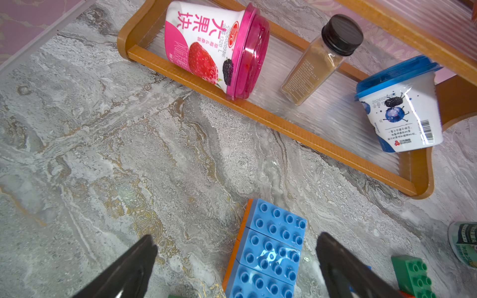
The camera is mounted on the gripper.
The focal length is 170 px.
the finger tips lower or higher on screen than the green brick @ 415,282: higher
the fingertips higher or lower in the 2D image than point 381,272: higher
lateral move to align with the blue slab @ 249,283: 12 mm to the right
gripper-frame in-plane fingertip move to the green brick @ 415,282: 242 mm to the right, 169 mm down
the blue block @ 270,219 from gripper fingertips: 101 mm
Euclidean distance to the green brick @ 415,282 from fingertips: 301 mm
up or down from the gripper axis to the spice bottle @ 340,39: up
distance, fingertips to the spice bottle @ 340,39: 203 mm
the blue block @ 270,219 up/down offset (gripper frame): 64 mm down
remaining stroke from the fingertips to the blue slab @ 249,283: 26 mm
